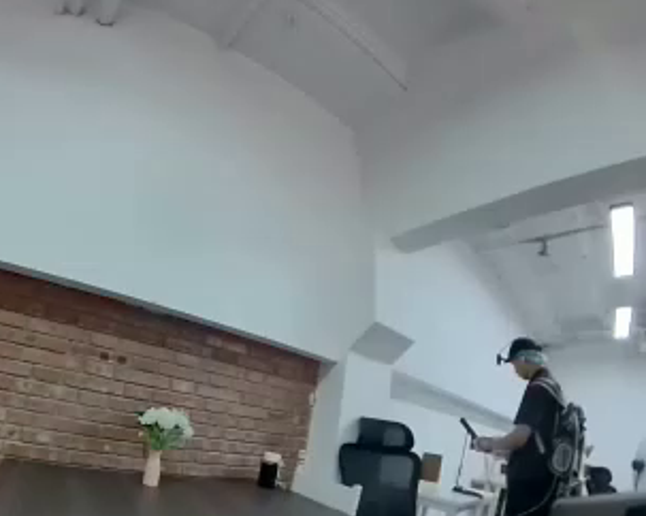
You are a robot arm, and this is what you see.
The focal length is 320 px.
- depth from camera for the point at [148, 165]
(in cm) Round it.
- 124 cm
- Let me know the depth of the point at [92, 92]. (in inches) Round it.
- 46 in
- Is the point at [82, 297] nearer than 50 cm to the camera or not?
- No
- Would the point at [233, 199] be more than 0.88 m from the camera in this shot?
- Yes
